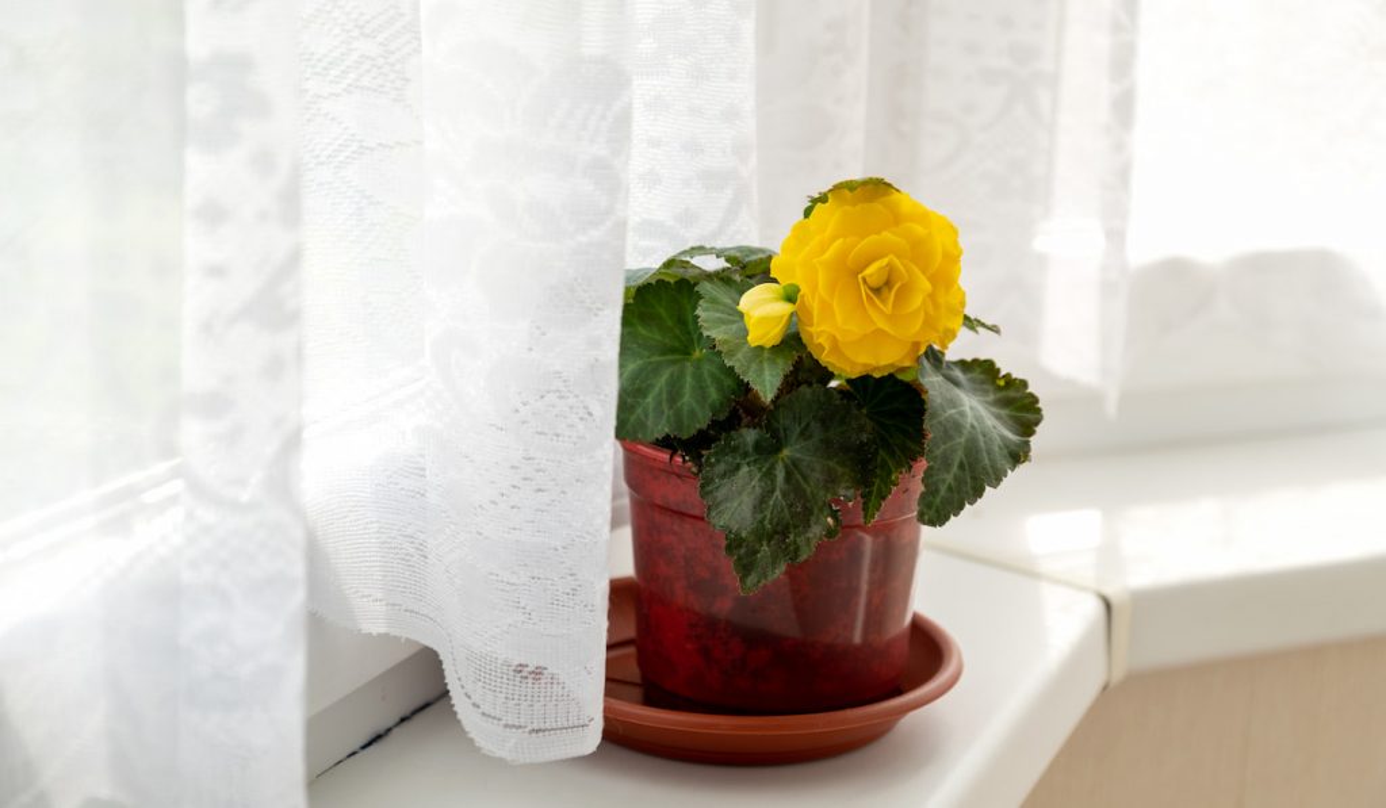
1. distance from camera to the yellow flower at column 872, row 278? [inches]
approximately 32.1 inches
2. distance from camera to the terracotta saucer at column 758, row 734? [inches]
approximately 35.0 inches
3. distance from camera to the red plastic flowerpot at column 784, row 617? [inches]
approximately 35.1 inches
4. distance from camera to the green leaf at column 785, row 481? [inches]
approximately 32.8 inches
5. distance from camera to the potted begonia plant at column 803, row 448? [inches]
approximately 33.0 inches
6. distance from camera to point column 799, row 81? [inches]
approximately 41.7 inches
7. Looking at this photo, what's the depth of point column 18, row 539? [inches]
approximately 27.8 inches
